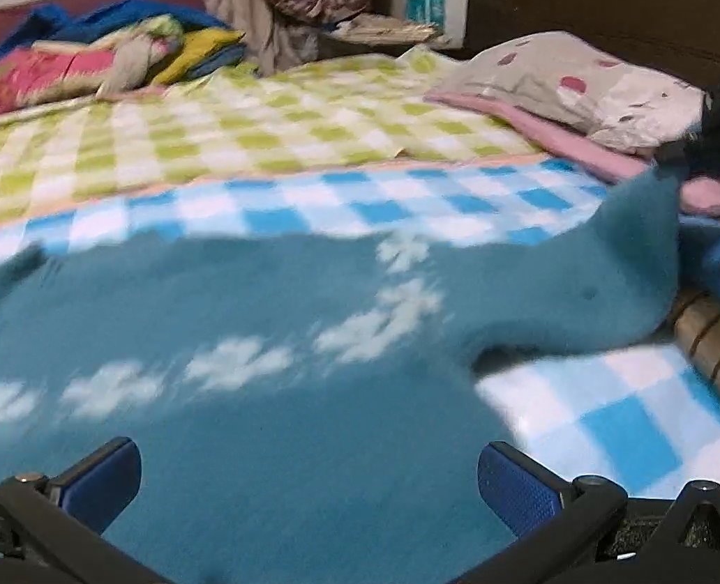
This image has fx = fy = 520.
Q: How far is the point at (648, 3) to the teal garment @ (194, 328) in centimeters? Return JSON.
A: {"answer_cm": 111.2}
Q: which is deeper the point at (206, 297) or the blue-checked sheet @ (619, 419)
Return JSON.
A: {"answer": "point at (206, 297)"}
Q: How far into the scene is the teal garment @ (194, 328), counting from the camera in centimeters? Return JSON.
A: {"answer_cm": 30.1}
